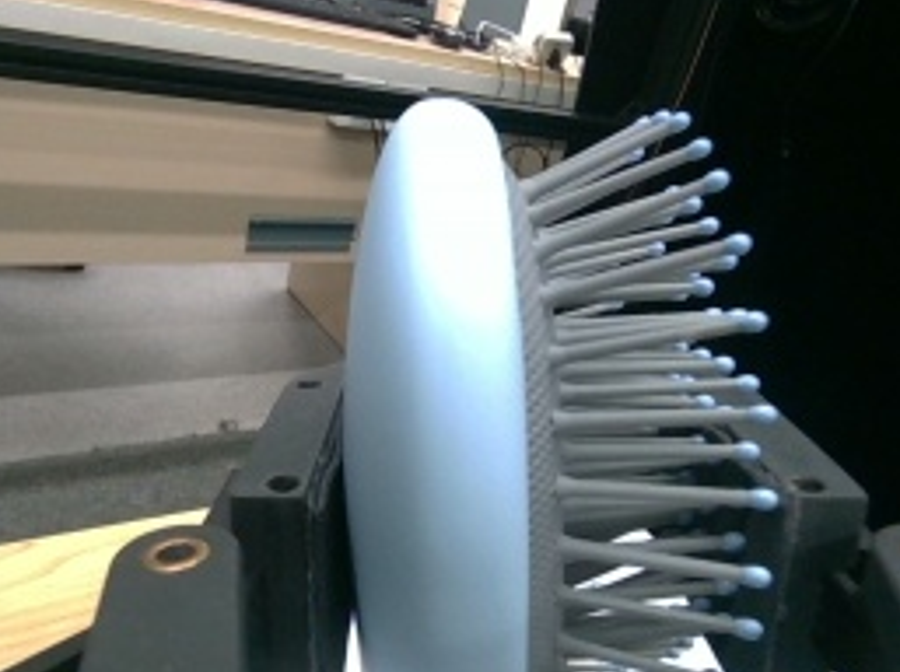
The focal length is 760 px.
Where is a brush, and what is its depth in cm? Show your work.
Pixel: (541, 414)
Edge pixels: (348, 453), (754, 446)
Size in pixels = sqrt((754 - 348)^2 + (453 - 446)^2) = 406 px
True size ≈ 4.4 cm
Depth = focal length * true size / size in pixels = 760 * 4.4 / 406 = 8.2 cm
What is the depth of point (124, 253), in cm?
127.5
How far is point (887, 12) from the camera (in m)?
1.11
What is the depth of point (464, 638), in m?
0.07
